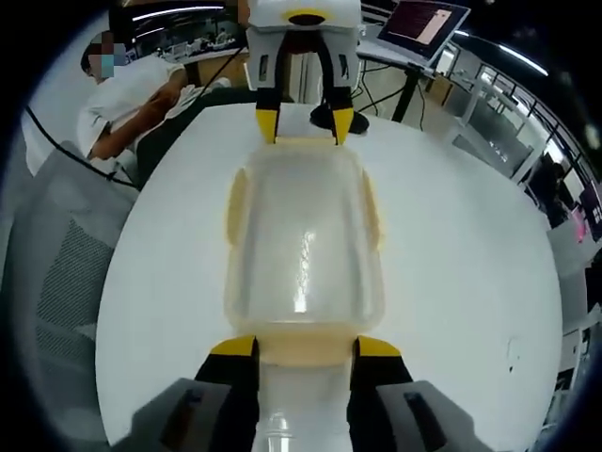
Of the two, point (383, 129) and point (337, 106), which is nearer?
point (337, 106)

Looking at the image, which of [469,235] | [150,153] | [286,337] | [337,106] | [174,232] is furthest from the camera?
[150,153]

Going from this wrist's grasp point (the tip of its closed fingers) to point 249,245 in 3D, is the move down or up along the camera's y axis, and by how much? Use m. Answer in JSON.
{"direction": "up", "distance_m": 0.052}

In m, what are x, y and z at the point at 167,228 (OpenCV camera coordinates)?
(-0.157, -0.014, 0.193)

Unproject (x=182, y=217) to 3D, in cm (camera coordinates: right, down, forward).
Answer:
(-14.1, -2.7, 20.0)

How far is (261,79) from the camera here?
0.131 m

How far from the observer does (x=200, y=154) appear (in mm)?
252

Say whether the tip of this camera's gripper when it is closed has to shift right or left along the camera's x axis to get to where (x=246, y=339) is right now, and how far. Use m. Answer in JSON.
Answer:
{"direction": "left", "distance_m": 0.042}

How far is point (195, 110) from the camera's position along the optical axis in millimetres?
482

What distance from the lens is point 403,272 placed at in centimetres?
19.0

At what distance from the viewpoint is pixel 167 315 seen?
0.150 metres

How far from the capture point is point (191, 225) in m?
0.197

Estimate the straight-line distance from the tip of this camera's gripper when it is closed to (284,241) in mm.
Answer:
65

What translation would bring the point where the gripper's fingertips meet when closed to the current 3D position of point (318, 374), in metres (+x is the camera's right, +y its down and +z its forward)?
(0.002, 0.059, 0.014)

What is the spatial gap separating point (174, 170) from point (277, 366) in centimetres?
28.5

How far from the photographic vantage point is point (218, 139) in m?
0.271

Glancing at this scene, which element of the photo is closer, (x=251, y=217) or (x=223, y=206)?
(x=251, y=217)

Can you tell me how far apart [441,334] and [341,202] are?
0.180 m

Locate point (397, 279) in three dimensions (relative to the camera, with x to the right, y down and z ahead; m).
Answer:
(0.098, 0.040, 0.186)

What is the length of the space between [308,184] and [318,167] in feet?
0.081

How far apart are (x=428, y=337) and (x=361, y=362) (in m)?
0.138

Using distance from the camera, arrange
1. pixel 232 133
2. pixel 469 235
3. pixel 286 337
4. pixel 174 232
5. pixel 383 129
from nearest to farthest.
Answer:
pixel 286 337 < pixel 174 232 < pixel 469 235 < pixel 232 133 < pixel 383 129

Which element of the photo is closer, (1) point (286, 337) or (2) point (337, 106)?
(1) point (286, 337)

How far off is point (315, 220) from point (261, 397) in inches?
6.38

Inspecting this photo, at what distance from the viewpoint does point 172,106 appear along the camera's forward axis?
0.456 m

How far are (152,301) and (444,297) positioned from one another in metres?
0.319

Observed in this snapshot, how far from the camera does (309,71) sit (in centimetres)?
118.5
